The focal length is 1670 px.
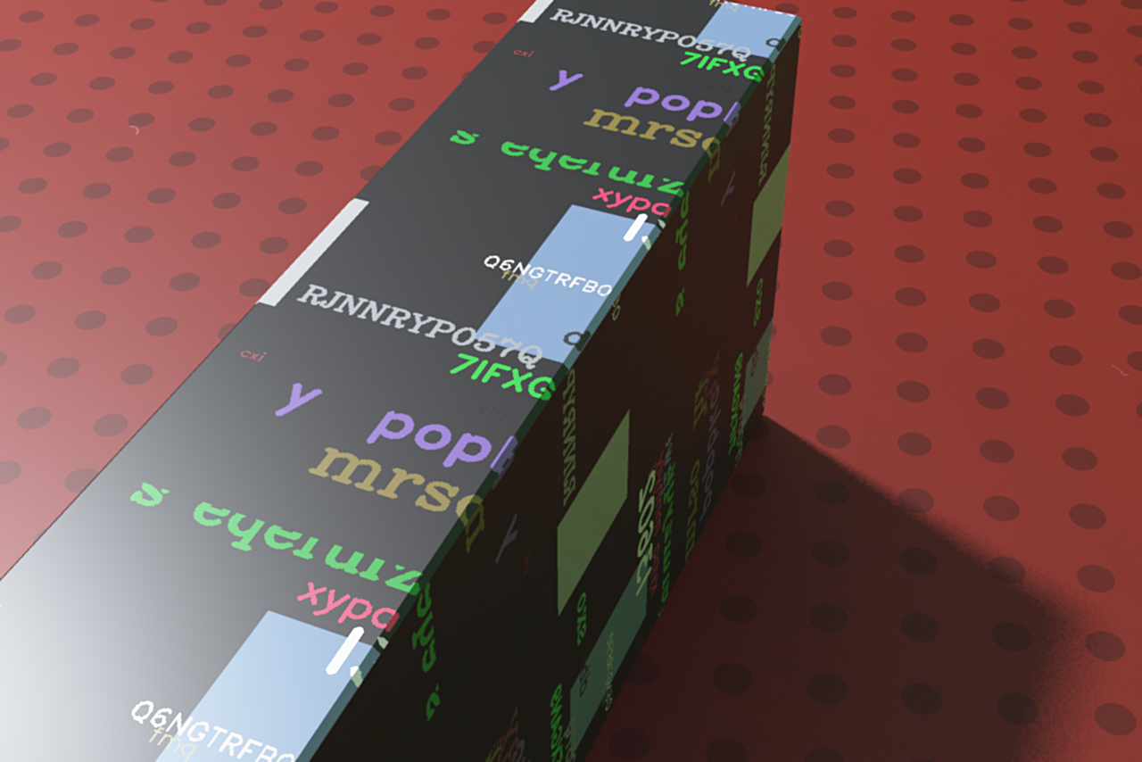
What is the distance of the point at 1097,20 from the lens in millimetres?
425

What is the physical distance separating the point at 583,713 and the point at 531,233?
0.073 meters

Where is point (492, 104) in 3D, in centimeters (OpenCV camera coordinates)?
(-1.1, -3.9, 23.8)

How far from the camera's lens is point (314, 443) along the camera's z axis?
0.603 feet

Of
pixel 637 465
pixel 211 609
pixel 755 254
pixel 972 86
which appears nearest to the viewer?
pixel 211 609

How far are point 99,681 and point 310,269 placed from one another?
0.218 feet

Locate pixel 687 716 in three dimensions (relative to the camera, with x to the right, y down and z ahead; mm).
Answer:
(18, 52, 259)

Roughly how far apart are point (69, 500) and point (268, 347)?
4.51 inches

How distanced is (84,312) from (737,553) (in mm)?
143

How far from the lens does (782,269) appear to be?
1.135 feet

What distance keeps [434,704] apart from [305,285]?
56 millimetres

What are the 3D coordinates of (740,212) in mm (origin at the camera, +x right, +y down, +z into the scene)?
(26, -26, 253)

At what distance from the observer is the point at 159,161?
377mm

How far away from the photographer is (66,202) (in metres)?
0.365

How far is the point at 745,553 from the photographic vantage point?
28.5 centimetres

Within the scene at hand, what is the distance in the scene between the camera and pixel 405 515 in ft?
0.576

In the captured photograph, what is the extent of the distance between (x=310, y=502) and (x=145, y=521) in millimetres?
17

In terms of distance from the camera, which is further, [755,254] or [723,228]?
[755,254]

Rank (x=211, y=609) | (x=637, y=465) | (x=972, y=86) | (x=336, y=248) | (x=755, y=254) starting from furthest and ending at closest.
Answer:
(x=972, y=86) > (x=755, y=254) > (x=637, y=465) > (x=336, y=248) > (x=211, y=609)

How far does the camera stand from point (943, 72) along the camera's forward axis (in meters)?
0.406

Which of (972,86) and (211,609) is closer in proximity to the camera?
(211,609)

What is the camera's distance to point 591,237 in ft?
0.699
